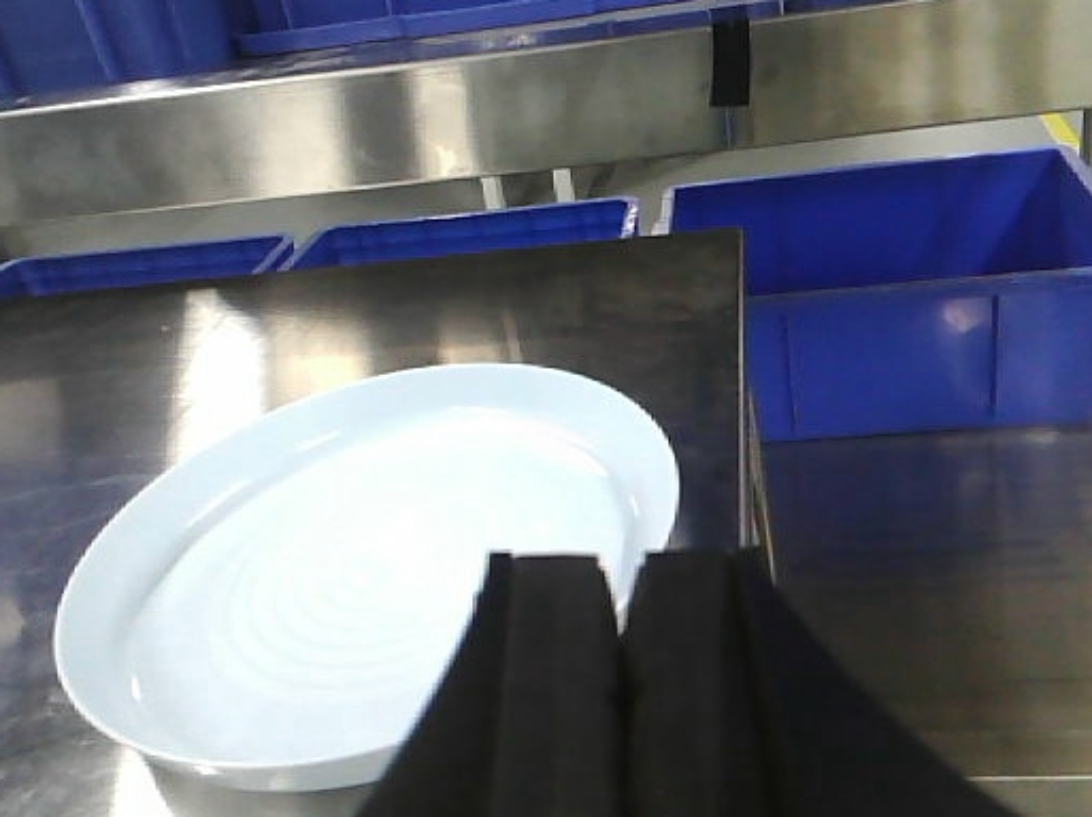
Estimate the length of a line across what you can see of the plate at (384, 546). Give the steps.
Physical size: about 18.4 cm
Edges: (112, 735), (610, 390)
Apparent size = sqrt((610 - 112)^2 + (735 - 390)^2) = 606 px
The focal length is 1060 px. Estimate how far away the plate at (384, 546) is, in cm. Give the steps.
Depth = focal length * physical size / apparent size = 1060 * 18.4 / 606 = 32.2 cm
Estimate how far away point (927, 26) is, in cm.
48.6
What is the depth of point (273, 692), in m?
0.299
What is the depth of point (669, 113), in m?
0.516
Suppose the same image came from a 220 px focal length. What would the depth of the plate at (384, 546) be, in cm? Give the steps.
Depth = focal length * physical size / apparent size = 220 * 18.4 / 606 = 6.7 cm
